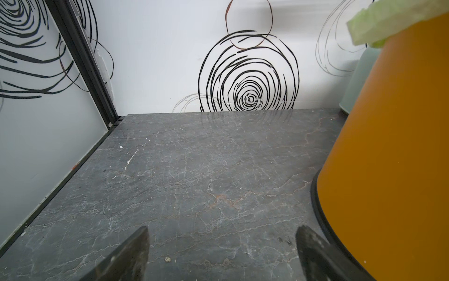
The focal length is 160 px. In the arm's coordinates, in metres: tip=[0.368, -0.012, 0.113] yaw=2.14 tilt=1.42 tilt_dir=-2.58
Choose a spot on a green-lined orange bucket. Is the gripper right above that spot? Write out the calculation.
Green-lined orange bucket: at (388, 158)
Where the gripper would land: below the picture
Offset right in the picture ≈ 0.141 m
Offset up in the picture ≈ 0.052 m
Picture right, in the arm's axes = (cos(yaw), sin(yaw)) = (cos(2.14), sin(2.14)) = (-0.539, 0.842)
Picture up, in the arm's axes = (-sin(yaw), cos(yaw)) = (-0.842, -0.539)
Move = offset right · picture right + offset up · picture up = 0.141 · (-0.539, 0.842) + 0.052 · (-0.842, -0.539) = (-0.120, 0.091) m
Target = tip + move = (0.368, -0.012) + (-0.120, 0.091) = (0.248, 0.079) m
Distance to move = √((-0.120)² + 0.091²) = 0.151 m
Lined up (within 0.02 m)? 0.151 ≥ 0.02, so no
